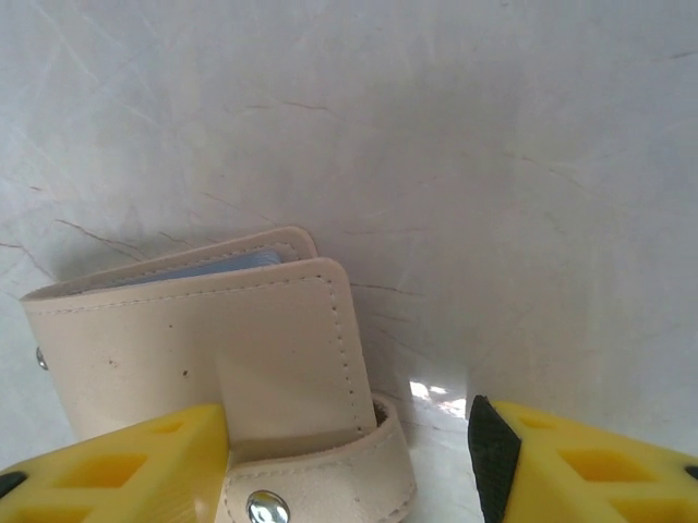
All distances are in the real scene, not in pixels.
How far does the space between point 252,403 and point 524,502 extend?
5.2 centimetres

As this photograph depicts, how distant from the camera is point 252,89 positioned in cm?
8.7

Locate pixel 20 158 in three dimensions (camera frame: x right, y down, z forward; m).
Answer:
(-0.078, -0.025, 0.103)

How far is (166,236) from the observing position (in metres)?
0.10

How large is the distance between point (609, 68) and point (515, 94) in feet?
0.05

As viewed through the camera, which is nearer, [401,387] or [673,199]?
[673,199]

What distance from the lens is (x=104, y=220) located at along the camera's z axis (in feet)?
0.34

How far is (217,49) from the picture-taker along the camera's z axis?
86 millimetres

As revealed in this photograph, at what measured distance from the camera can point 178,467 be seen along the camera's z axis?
67 millimetres

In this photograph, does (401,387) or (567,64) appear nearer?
(567,64)

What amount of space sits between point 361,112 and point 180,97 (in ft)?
0.13

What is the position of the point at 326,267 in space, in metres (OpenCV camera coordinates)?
(-0.003, 0.001, 0.080)

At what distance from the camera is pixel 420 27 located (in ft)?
0.25

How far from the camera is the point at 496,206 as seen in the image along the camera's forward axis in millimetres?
84

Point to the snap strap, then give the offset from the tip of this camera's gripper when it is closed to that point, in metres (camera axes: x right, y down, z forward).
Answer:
[316, 490], offset (-0.007, 0.010, -0.008)

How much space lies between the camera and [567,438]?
7.1 centimetres

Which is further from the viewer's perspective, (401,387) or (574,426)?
(401,387)
